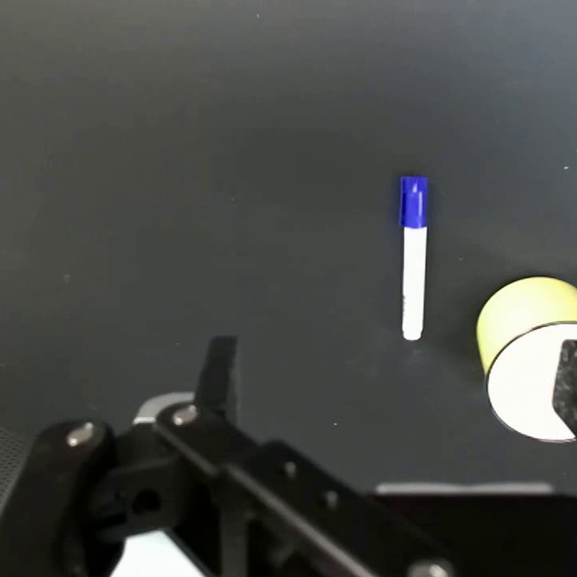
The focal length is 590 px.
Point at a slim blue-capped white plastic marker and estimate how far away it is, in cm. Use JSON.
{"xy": [413, 261], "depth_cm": 44.5}
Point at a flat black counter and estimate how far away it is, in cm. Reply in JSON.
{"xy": [135, 201], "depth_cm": 47.1}
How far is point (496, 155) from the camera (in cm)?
41.5
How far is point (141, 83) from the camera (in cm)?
43.1
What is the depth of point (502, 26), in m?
0.382
